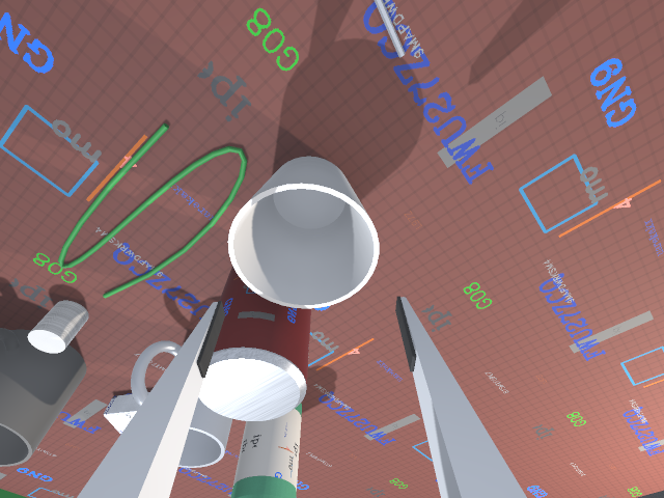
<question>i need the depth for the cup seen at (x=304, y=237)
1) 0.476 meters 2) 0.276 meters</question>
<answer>2</answer>
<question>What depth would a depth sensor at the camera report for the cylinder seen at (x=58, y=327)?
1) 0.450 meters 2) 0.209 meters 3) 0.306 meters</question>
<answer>3</answer>
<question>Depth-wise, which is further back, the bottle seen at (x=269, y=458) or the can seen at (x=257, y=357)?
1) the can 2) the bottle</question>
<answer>2</answer>
